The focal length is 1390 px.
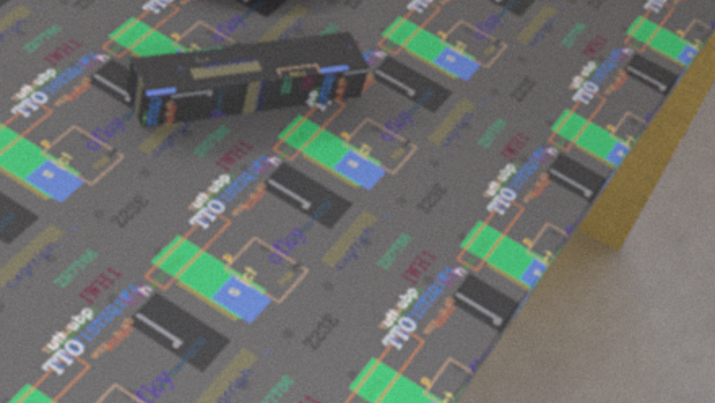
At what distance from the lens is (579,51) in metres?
1.252

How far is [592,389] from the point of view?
1787 millimetres

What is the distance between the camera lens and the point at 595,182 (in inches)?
44.95

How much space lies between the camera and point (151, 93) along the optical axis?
104.7cm

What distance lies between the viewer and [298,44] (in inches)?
44.12
